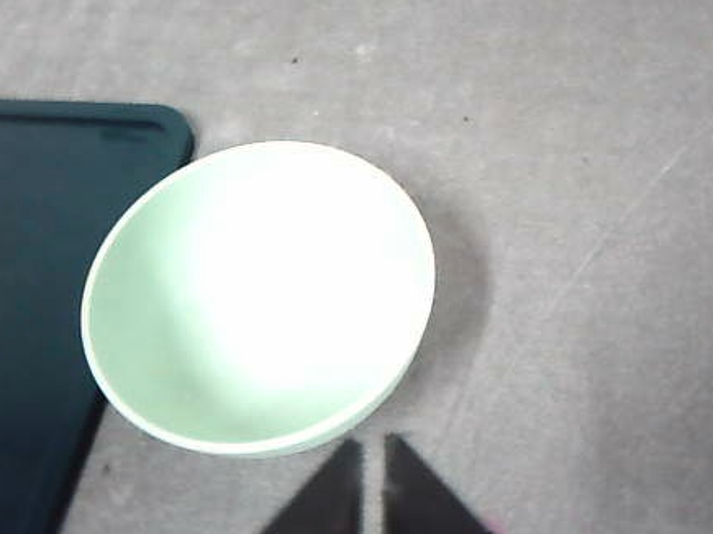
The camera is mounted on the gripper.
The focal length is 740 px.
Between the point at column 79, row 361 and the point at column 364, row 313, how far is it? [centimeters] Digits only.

13.0

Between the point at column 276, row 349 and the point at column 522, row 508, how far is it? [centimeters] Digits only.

12.5

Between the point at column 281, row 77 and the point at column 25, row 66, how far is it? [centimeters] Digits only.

15.7

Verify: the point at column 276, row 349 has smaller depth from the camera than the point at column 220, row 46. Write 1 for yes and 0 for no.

1

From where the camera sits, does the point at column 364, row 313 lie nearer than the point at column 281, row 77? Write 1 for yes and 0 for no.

1

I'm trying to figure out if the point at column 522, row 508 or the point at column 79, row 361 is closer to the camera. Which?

point at column 522, row 508

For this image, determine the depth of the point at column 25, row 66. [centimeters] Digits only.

44.8

